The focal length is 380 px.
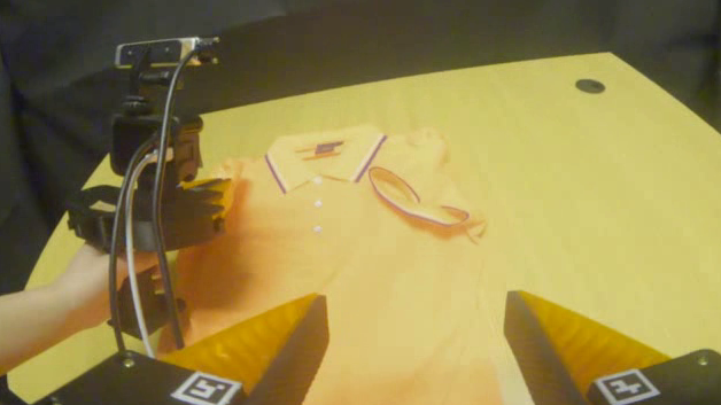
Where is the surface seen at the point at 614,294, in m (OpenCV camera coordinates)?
(0.227, 0.109, 0.273)

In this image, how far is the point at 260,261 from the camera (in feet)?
1.28

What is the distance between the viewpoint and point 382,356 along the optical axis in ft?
0.96

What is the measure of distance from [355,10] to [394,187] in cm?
38.1

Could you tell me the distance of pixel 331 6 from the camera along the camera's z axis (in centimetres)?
54.1

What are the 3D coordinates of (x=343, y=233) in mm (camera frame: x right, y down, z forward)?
(-19, 39, 398)

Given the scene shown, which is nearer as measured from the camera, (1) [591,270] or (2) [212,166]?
(1) [591,270]

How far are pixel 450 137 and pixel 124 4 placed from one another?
688 millimetres

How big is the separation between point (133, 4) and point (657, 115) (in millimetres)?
973

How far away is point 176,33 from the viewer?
1.872 ft

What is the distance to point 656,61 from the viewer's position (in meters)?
0.54

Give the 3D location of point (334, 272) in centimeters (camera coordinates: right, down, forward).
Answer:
(-2.7, 8.0, 36.4)

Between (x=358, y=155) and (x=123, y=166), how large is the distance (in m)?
0.30

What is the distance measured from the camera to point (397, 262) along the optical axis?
1.175 ft

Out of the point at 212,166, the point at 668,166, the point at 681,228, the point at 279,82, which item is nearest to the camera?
the point at 681,228

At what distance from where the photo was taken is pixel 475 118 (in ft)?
1.68

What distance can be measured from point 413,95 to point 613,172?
0.36 m

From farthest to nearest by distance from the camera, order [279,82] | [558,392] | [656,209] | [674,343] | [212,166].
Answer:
[279,82], [212,166], [656,209], [674,343], [558,392]

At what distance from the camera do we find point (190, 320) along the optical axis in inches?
13.49

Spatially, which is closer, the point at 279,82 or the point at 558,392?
the point at 558,392

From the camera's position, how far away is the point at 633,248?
0.30 m

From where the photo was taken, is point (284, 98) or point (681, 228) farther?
point (284, 98)

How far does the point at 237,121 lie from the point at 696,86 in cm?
102.9
